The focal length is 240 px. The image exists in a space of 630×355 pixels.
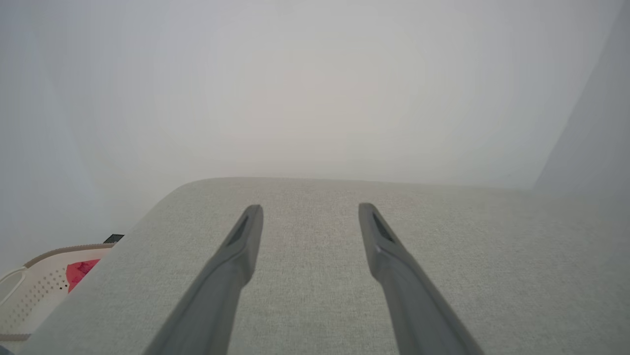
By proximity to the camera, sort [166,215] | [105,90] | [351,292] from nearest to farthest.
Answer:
[351,292], [166,215], [105,90]

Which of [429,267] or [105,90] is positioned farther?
[105,90]

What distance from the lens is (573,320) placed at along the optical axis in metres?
0.223

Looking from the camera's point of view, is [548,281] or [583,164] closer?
[548,281]

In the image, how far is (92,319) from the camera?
0.224 metres

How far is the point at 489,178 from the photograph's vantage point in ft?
2.333

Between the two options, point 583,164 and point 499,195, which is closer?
point 499,195

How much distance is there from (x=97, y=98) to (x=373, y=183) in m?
0.718

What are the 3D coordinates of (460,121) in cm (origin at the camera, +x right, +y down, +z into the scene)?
(38.4, -12.7, 63.0)

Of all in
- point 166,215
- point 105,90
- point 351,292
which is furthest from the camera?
point 105,90

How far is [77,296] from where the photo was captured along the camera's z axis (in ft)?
0.816

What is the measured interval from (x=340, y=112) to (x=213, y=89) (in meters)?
0.320

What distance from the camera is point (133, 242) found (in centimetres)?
33.0

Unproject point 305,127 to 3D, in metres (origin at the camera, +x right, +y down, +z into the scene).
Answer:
(-0.021, -0.110, 0.642)

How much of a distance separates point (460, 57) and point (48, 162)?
1.108m

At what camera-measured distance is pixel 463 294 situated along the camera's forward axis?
9.84 inches

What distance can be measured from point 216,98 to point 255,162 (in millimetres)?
195

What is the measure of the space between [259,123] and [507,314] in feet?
1.928

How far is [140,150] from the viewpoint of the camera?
2.235ft

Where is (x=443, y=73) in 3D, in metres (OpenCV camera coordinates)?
(0.310, -0.230, 0.574)

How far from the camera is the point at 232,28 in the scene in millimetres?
527

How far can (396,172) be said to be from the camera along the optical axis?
70.4 centimetres

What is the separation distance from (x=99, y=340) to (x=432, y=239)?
1.218 ft
